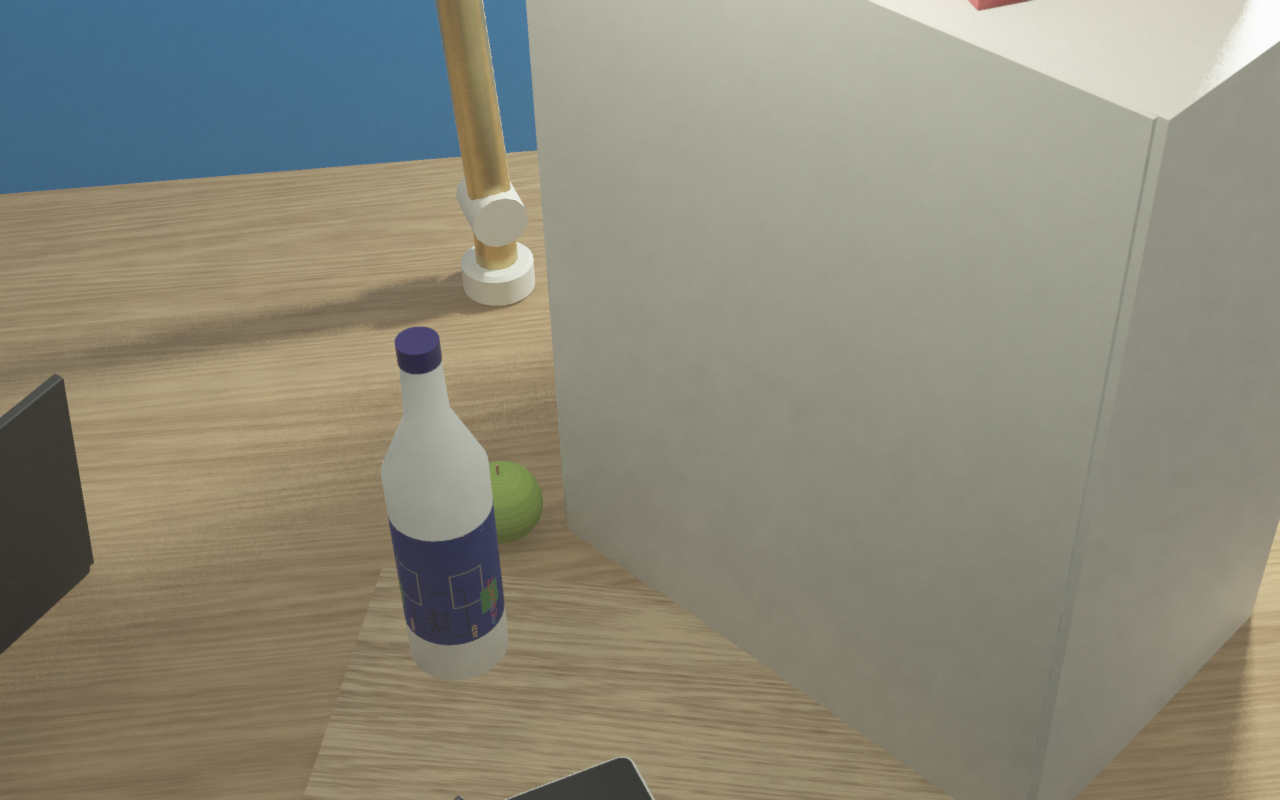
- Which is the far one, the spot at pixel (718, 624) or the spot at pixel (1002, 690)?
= spot at pixel (718, 624)
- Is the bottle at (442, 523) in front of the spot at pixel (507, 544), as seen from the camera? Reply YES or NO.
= YES
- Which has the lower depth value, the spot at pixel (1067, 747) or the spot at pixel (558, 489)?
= spot at pixel (1067, 747)
